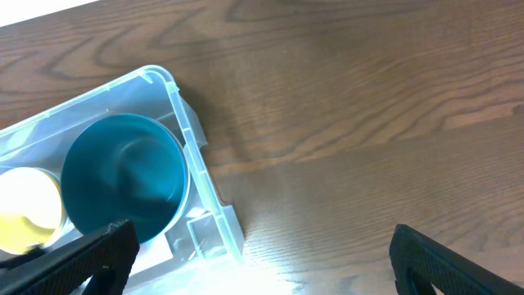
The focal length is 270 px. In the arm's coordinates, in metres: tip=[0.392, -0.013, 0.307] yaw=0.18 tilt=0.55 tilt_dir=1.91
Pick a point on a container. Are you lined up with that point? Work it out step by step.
Container: pixel (197, 250)
Where the gripper would land: (279, 192)
Offset right in the image ≈ -0.127 m
Offset up in the image ≈ -0.091 m
Image right, in the arm's axes = (cos(yaw), sin(yaw)) = (cos(0.18), sin(0.18)) = (0.984, 0.179)
Image up, in the arm's axes = (-sin(yaw), cos(yaw)) = (-0.179, 0.984)
Move = offset right * image right + offset up * image up = -0.127 * (0.984, 0.179) + (-0.091) * (-0.179, 0.984) = (-0.109, -0.112) m
New position = tip + move = (0.392, -0.013) + (-0.109, -0.112) = (0.283, -0.125) m
Distance to move = sqrt((-0.109)^2 + (-0.112)^2) = 0.156 m
Lined up (within 0.02 m)? 0.156 >= 0.02, so no
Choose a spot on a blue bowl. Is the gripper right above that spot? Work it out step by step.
Blue bowl: pixel (124, 181)
Where the gripper would land: (279, 192)
Offset right in the image ≈ -0.230 m
Offset up in the image ≈ 0.014 m
Image right, in the arm's axes = (cos(yaw), sin(yaw)) = (cos(0.18), sin(0.18)) = (0.984, 0.179)
Image up, in the arm's axes = (-sin(yaw), cos(yaw)) = (-0.179, 0.984)
Move = offset right * image right + offset up * image up = -0.230 * (0.984, 0.179) + 0.014 * (-0.179, 0.984) = (-0.229, -0.027) m
New position = tip + move = (0.392, -0.013) + (-0.229, -0.027) = (0.163, -0.040) m
Distance to move = sqrt((-0.229)^2 + (-0.027)^2) = 0.231 m
Lined up (within 0.02 m)? 0.231 >= 0.02, so no
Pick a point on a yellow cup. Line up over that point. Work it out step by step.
Yellow cup: pixel (33, 216)
Where the gripper would land: (279, 192)
Offset right in the image ≈ -0.356 m
Offset up in the image ≈ -0.037 m
Image right, in the arm's axes = (cos(yaw), sin(yaw)) = (cos(0.18), sin(0.18)) = (0.984, 0.179)
Image up, in the arm's axes = (-sin(yaw), cos(yaw)) = (-0.179, 0.984)
Move = offset right * image right + offset up * image up = -0.356 * (0.984, 0.179) + (-0.037) * (-0.179, 0.984) = (-0.344, -0.100) m
New position = tip + move = (0.392, -0.013) + (-0.344, -0.100) = (0.048, -0.113) m
Distance to move = sqrt((-0.344)^2 + (-0.100)^2) = 0.358 m
Lined up already (within 0.02 m)? 0.358 >= 0.02, so no
